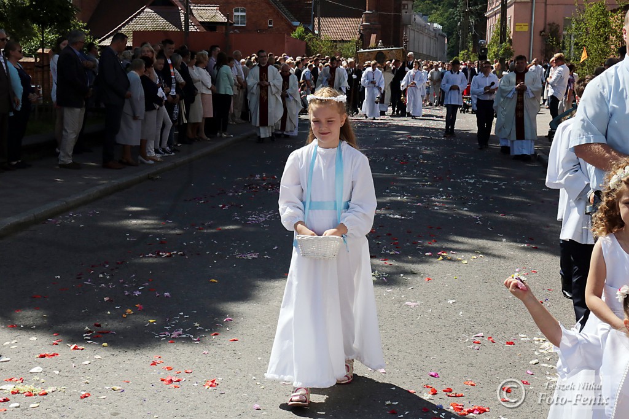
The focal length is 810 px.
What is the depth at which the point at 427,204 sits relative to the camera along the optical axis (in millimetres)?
11250

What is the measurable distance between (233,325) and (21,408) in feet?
6.00

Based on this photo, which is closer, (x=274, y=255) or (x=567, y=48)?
(x=274, y=255)

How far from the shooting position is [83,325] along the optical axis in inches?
233

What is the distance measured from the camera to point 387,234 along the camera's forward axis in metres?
9.20

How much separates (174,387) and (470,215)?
6.45 metres

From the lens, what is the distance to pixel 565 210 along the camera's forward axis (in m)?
5.30

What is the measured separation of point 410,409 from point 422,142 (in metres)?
16.0

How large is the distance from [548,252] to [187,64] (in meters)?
10.9

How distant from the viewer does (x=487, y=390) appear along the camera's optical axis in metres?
4.76

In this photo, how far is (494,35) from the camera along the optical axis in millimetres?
62688

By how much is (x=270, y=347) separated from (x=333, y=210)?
130 centimetres

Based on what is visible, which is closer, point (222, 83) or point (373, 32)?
point (222, 83)

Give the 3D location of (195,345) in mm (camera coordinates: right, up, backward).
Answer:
(-810, -922, -5504)

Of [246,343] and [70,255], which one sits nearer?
[246,343]

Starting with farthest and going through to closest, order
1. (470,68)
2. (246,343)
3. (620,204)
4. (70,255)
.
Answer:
(470,68)
(70,255)
(246,343)
(620,204)

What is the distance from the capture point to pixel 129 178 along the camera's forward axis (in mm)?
12680

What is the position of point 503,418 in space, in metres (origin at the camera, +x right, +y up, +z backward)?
(1.02, -1.12, -4.36)

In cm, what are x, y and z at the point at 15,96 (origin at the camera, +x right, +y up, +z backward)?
(-474, 179, -1284)

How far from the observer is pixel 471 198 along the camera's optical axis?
11828 mm

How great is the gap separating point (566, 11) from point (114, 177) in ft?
170

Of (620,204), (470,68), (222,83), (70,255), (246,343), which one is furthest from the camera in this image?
(470,68)

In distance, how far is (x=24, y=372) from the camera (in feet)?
16.4
